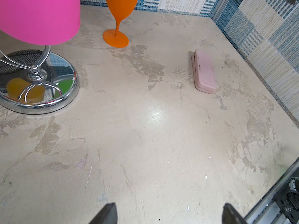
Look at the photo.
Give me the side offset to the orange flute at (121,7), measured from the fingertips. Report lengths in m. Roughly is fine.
left by 0.11 m

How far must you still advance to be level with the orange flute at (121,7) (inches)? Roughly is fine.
15 in

